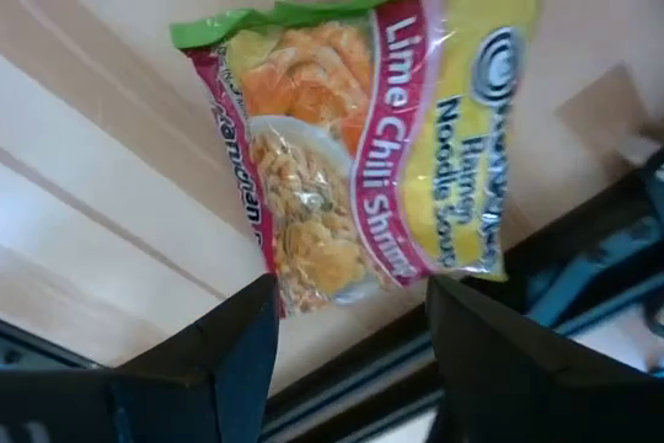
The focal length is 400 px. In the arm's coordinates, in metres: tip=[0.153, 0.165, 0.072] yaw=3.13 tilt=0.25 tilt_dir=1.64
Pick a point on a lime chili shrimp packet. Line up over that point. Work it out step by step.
Lime chili shrimp packet: at (351, 147)
Going straight down, the gripper lands at: (344, 200)
Error right in the image ~ 0.002 m
Error up in the image ~ 0.021 m
Image right, in the arm's axes = (cos(yaw), sin(yaw)) = (cos(3.13), sin(3.13)) = (-1.000, 0.012)
Image up, in the arm's axes = (-sin(yaw), cos(yaw)) = (-0.012, -1.000)
Move = error right * image right + error up * image up = 0.002 * (-1.000, 0.012) + 0.021 * (-0.012, -1.000) = (-0.002, -0.021) m
Target = tip + move = (0.153, 0.165) + (-0.002, -0.021) = (0.151, 0.144) m
Distance to move = sqrt((-0.002)**2 + (-0.021)**2) = 0.021 m
Lined up to begin with (within 0.02 m)? 0.021 >= 0.02, so no
